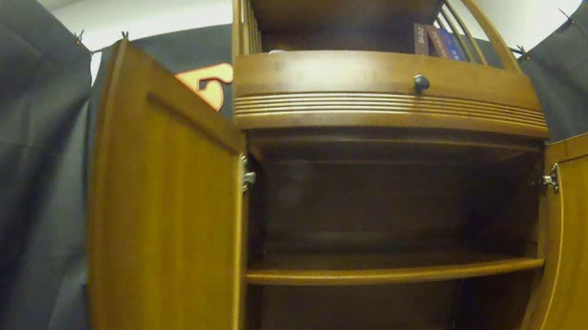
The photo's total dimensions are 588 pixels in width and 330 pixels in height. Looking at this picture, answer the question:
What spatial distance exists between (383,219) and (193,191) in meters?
0.604

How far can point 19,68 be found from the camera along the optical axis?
1.955 feet

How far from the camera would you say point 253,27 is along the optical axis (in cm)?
70.1

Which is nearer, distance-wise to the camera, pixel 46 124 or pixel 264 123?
pixel 264 123

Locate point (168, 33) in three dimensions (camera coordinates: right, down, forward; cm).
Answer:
(-48.0, -66.6, 108.5)

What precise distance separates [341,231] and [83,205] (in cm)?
81.2

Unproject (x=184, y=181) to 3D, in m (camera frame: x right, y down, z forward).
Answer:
(-0.087, 0.014, 0.227)

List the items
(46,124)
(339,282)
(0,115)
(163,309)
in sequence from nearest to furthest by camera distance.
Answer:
(163,309)
(339,282)
(0,115)
(46,124)

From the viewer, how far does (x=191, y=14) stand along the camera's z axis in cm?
126.4

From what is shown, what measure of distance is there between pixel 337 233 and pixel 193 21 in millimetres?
1206

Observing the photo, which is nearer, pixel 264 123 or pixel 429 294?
pixel 264 123

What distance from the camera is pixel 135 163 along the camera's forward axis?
0.159 meters

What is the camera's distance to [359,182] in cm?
75.0

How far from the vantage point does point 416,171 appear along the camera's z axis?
0.762 m

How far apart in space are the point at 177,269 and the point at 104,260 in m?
0.089

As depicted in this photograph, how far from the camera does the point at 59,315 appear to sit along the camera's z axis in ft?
1.888

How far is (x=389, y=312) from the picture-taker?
0.694 metres
